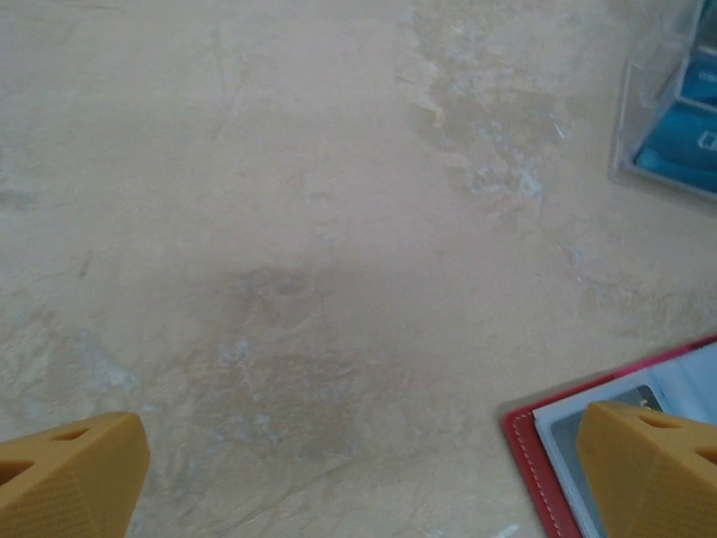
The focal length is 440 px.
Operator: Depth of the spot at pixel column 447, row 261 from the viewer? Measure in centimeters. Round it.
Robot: 21 centimeters
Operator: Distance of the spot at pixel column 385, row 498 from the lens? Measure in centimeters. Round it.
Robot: 17 centimeters
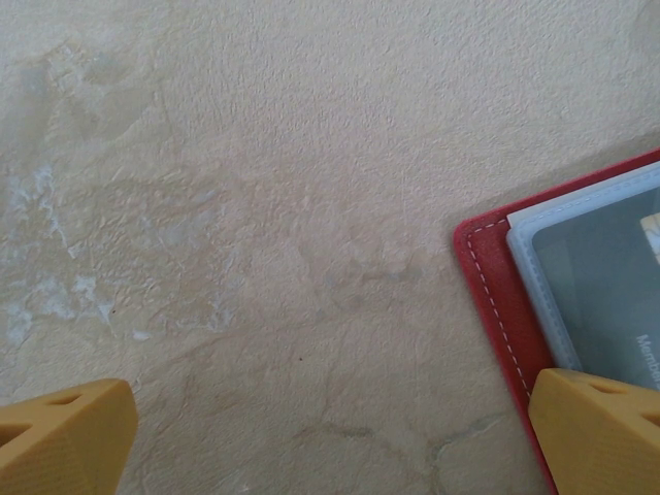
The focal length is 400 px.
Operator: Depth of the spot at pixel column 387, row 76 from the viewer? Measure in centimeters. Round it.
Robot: 11 centimeters
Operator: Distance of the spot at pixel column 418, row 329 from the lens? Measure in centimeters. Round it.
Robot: 10 centimeters
